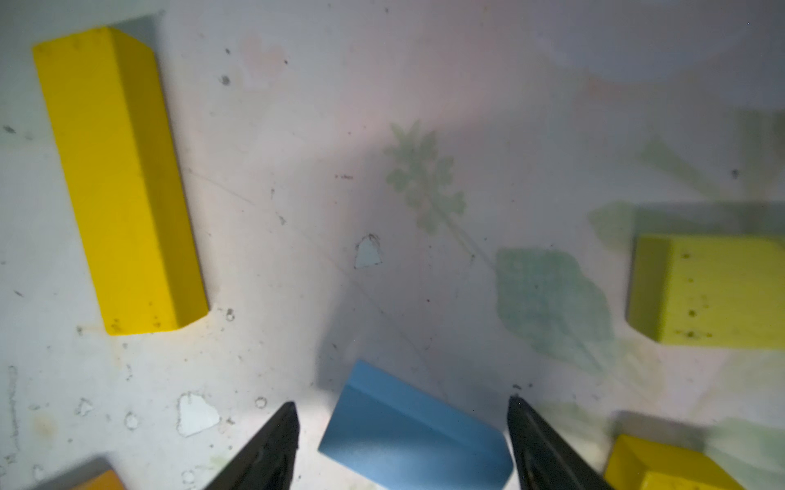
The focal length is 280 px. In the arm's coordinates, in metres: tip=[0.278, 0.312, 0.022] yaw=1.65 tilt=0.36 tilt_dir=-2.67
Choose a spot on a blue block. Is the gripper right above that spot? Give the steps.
Blue block: pixel (407, 433)
Where the gripper would land: (395, 408)
Offset right in the picture: about 0.005 m
Offset up in the picture: about -0.005 m
Picture right, in the arm's axes = (cos(yaw), sin(yaw)) = (cos(1.65), sin(1.65)) = (-0.079, 0.997)
Picture up, in the arm's axes = (-sin(yaw), cos(yaw)) = (-0.997, -0.079)
Move = offset right * picture right + offset up * picture up = 0.005 * (-0.079, 0.997) + (-0.005) * (-0.997, -0.079) = (0.005, 0.005) m
Goal = tip + move = (0.278, 0.312) + (0.005, 0.005) = (0.283, 0.317) m
Length of the move = sqrt(0.005^2 + 0.005^2) = 0.007 m
Lined up (within 0.02 m)? 0.007 < 0.02, so yes
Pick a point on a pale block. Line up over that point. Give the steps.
Pale block: pixel (714, 292)
Where the gripper would land: (395, 408)
Offset right in the picture: about 0.089 m
Offset up in the picture: about 0.042 m
Picture right, in the arm's axes = (cos(yaw), sin(yaw)) = (cos(1.65), sin(1.65)) = (-0.079, 0.997)
Picture up, in the arm's axes = (-sin(yaw), cos(yaw)) = (-0.997, -0.079)
Move = offset right * picture right + offset up * picture up = 0.089 * (-0.079, 0.997) + 0.042 * (-0.997, -0.079) = (-0.049, 0.085) m
Goal = tip + move = (0.278, 0.312) + (-0.049, 0.085) = (0.229, 0.397) m
Length of the move = sqrt((-0.049)^2 + 0.085^2) = 0.098 m
Lined up already (within 0.02 m)? 0.098 >= 0.02, so no
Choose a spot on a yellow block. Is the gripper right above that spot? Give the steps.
Yellow block: pixel (115, 178)
Where the gripper would land: (395, 408)
Offset right in the picture: about -0.092 m
Offset up in the picture: about 0.072 m
Picture right, in the arm's axes = (cos(yaw), sin(yaw)) = (cos(1.65), sin(1.65)) = (-0.079, 0.997)
Picture up, in the arm's axes = (-sin(yaw), cos(yaw)) = (-0.997, -0.079)
Move = offset right * picture right + offset up * picture up = -0.092 * (-0.079, 0.997) + 0.072 * (-0.997, -0.079) = (-0.065, -0.097) m
Goal = tip + move = (0.278, 0.312) + (-0.065, -0.097) = (0.213, 0.215) m
Length of the move = sqrt((-0.065)^2 + (-0.097)^2) = 0.117 m
Lined up (within 0.02 m)? 0.117 >= 0.02, so no
